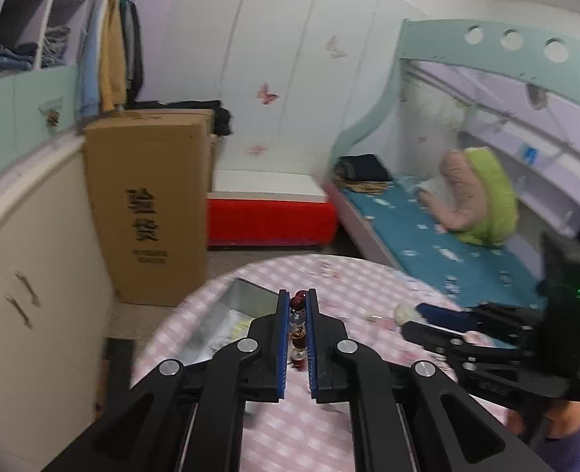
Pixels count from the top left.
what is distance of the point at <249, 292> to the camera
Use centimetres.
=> 30.1 cm
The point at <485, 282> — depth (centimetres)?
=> 97.4 cm
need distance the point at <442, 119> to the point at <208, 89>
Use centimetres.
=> 171.3 cm
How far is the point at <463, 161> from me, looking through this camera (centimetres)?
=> 129.2 cm
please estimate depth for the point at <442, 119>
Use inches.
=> 62.5 in
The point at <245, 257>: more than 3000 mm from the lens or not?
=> no
